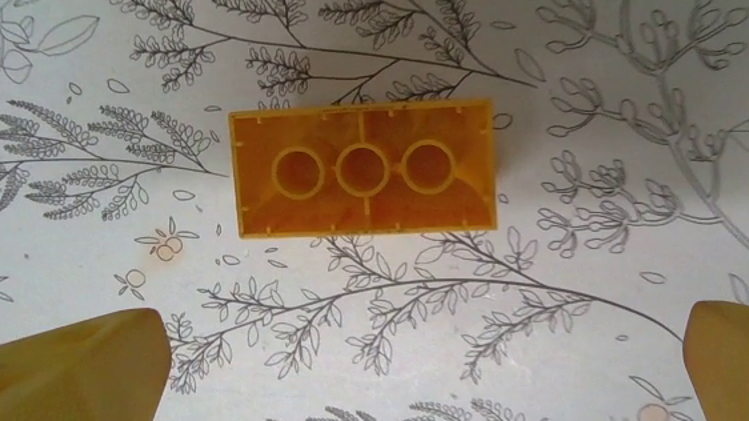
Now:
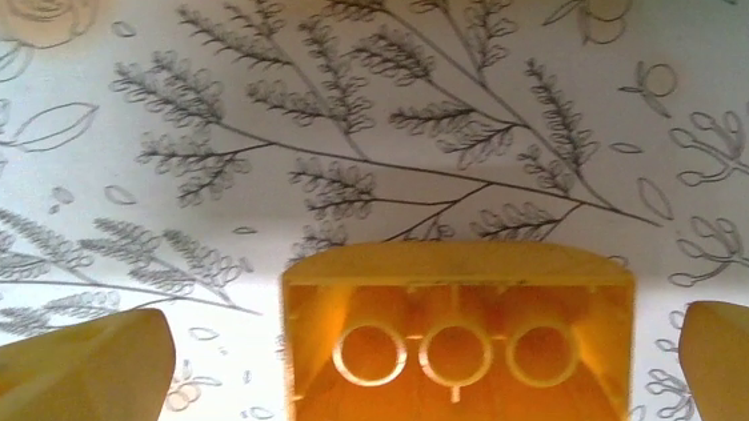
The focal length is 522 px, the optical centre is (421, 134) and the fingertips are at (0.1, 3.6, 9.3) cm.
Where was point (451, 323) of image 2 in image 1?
[357, 145]
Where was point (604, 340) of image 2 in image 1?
[472, 152]
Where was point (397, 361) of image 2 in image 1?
[319, 177]
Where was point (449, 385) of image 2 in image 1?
[361, 196]
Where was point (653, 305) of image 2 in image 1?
[536, 153]
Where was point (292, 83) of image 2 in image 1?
out of view
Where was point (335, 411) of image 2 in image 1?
[273, 220]
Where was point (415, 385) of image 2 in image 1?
[334, 199]
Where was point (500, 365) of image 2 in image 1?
[397, 177]
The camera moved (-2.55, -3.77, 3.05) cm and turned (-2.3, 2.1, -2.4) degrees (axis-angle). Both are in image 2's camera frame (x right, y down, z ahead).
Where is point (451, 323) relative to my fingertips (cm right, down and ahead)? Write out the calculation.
Match in image 1: (357, 145)
Lens distortion: small
Without the rotation = (357, 145) rotated by (2.3, -2.1, 2.4) degrees = (338, 121)
Shift in y = 121 - 323 = -202 px
Pixels from centre = 121 - 134 = -13 px
Depth = (focal length * move down - pixels from centre * move ahead) / shift = (522 * (-3.77) - (-13) * 3.05) / (-202) = (-1967.94 - (-39.65)) / (-202) = -1928.29 / (-202) = 9.5 cm
Right of the camera = (x - centre x) * depth / focal length = (451 - 421) * 9.5 / 522 = 0.5 cm
Down from the camera = (y - centre y) * depth / focal length = (323 - 134) * 9.5 / 522 = 3.4 cm
From the fingertips = (right, down, depth) - fingertips = (0.5, 3.4, 9.5) - (0.1, 3.6, 9.3) = (0.4, -0.2, 0.2) cm
Between the fingers? yes
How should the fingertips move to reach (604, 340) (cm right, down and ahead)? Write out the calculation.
Match in image 1: (472, 152)
Lens distortion: small
Without the rotation = (472, 152) rotated by (2.3, -2.1, 2.4) degrees = (452, 133)
Shift in y = 133 - 340 = -207 px
Pixels from centre = 133 - 134 = -1 px
Depth = (focal length * move down - pixels from centre * move ahead) / shift = (522 * (-3.77) - (-1) * 3.05) / (-207) = (-1967.94 - (-3.05)) / (-207) = -1964.89 / (-207) = 9.5 cm
Right of the camera = (x - centre x) * depth / focal length = (604 - 421) * 9.5 / 522 = 3.3 cm
Down from the camera = (y - centre y) * depth / focal length = (340 - 134) * 9.5 / 522 = 3.7 cm
From the fingertips = (right, down, depth) - fingertips = (3.3, 3.7, 9.5) - (0.1, 3.6, 9.3) = (3.2, 0.1, 0.2) cm
Between the fingers? maybe
